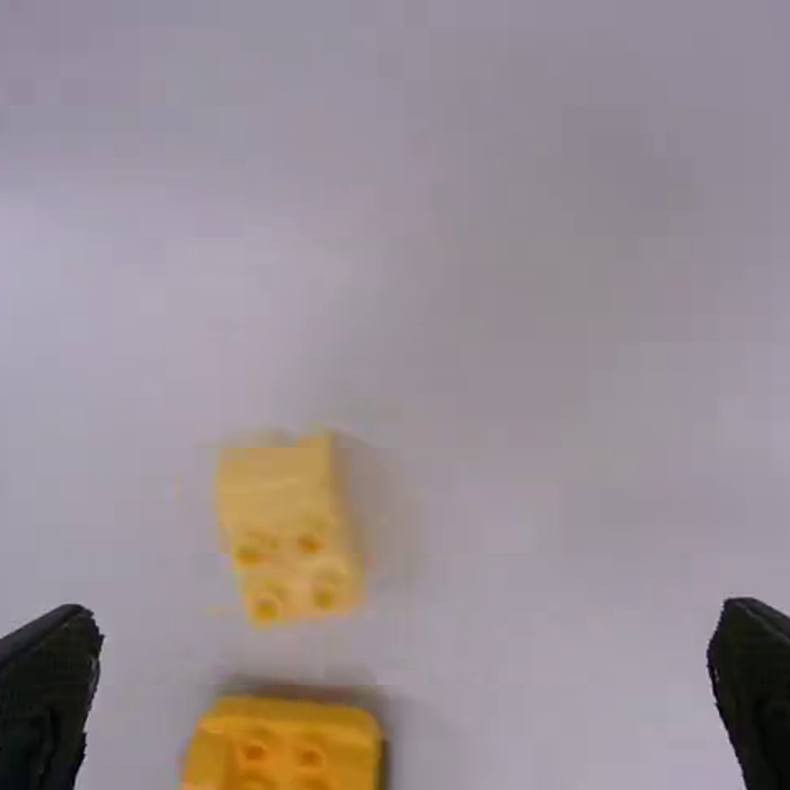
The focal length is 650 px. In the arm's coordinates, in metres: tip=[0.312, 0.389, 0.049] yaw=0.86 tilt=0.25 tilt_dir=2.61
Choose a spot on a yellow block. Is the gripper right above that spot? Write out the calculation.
Yellow block: at (250, 744)
Going straight down, the gripper lands at: (424, 465)
Gap right in the picture ≈ -0.047 m
Gap up in the picture ≈ -0.074 m
Picture right, in the arm's axes = (cos(yaw), sin(yaw)) = (cos(0.86), sin(0.86)) = (0.652, 0.758)
Picture up, in the arm's axes = (-sin(yaw), cos(yaw)) = (-0.758, 0.652)
Move = gap right · picture right + gap up · picture up = -0.047 · (0.652, 0.758) + (-0.074) · (-0.758, 0.652) = (0.025, -0.084) m
Target = tip + move = (0.312, 0.389) + (0.025, -0.084) = (0.337, 0.305) m
Length of the move = √(0.025² + (-0.084)²) = 0.088 m
Lined up (within 0.02 m)? 0.088 ≥ 0.02, so no
